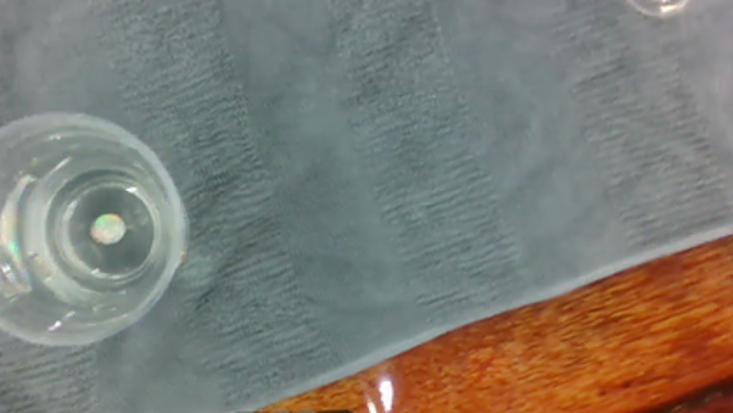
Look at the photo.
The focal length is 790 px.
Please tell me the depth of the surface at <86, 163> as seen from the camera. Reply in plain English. It's roughly 41.8 cm from the lens.
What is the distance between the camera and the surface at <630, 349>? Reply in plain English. It's roughly 47.3 cm from the lens.
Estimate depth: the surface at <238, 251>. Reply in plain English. Roughly 43.6 cm.
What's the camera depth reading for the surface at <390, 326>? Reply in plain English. Depth: 44.8 cm.
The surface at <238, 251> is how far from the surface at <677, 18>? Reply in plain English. 28.6 cm
